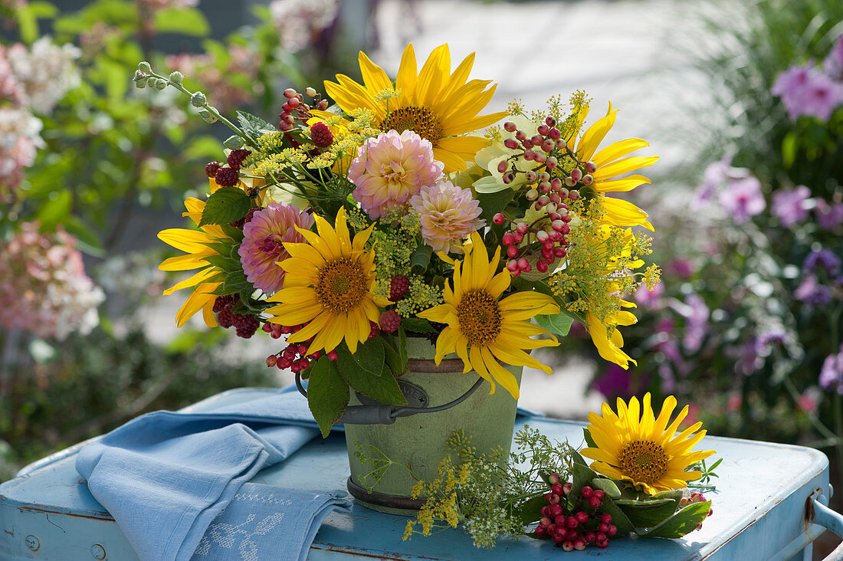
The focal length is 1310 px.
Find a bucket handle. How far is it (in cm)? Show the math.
Pixel: (388, 409)
Opposite edges: (300, 392), (478, 387)
Apparent size = √((478 − 300)² + (392 − 387)²) = 178 px
Physical size ≈ 15.8 cm
Distance = focal length × physical size / apparent size = 1310 × 15.8 / 178 = 116.3 cm
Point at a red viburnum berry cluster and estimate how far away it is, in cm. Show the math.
Pixel: (551, 162)
Opposite edges: (503, 124), (578, 195)
Apparent size = √((578 − 503)² + (195 − 124)²) = 103 px
Physical size ≈ 8.5 cm
Distance = focal length × physical size / apparent size = 1310 × 8.5 / 103 = 108.1 cm
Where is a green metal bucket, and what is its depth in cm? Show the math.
Pixel: (427, 428)
Opposite edges: (352, 494), (507, 365)
Apparent size = √((507 − 352)² + (494 − 365)²) = 202 px
Physical size ≈ 18.2 cm
Distance = focal length × physical size / apparent size = 1310 × 18.2 / 202 = 118.0 cm
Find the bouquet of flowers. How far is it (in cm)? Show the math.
Pixel: (413, 231)
Opposite edges: (160, 234), (649, 226)
Apparent size = √((649 − 160)² + (234 − 226)²) = 489 px
Physical size ≈ 41.4 cm
Distance = focal length × physical size / apparent size = 1310 × 41.4 / 489 = 110.9 cm
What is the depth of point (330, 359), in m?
1.11
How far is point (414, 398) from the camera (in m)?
1.16
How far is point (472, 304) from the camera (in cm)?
108.9
